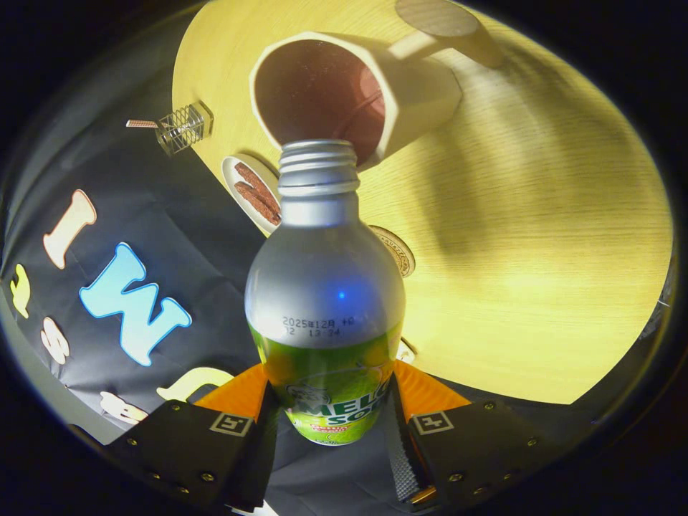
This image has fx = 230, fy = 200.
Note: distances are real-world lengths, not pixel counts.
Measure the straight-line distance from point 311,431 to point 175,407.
around 8.5 centimetres
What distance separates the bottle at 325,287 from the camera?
around 7.1 centimetres
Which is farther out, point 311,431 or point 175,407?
point 311,431
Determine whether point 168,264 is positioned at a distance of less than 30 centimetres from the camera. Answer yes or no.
no
